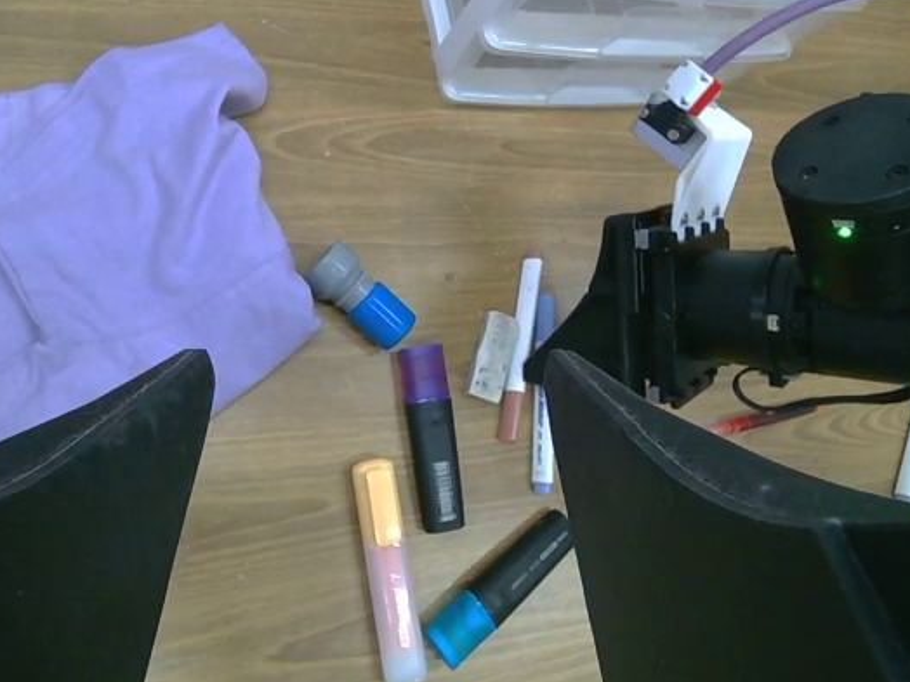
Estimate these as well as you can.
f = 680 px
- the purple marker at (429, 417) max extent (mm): 105
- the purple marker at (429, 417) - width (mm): 26
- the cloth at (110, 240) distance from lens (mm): 339
